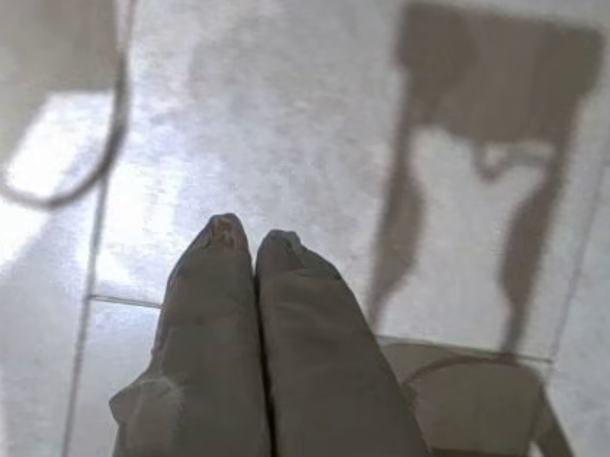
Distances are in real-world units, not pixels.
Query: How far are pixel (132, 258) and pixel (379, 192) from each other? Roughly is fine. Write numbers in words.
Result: one hundred seventy-five millimetres
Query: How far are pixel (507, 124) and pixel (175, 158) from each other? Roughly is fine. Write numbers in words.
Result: two hundred twenty-nine millimetres
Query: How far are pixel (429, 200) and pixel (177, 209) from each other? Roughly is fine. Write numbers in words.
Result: one hundred seventy-four millimetres
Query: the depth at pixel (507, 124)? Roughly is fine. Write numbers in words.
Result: six hundred eighty-two millimetres
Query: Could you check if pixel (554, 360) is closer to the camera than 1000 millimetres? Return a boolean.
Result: true
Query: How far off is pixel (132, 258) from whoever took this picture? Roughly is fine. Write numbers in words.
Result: six hundred thirty-three millimetres
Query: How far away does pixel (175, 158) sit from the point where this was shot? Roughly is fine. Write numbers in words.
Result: six hundred thirty-two millimetres
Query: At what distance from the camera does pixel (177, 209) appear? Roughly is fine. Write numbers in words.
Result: six hundred thirty-seven millimetres
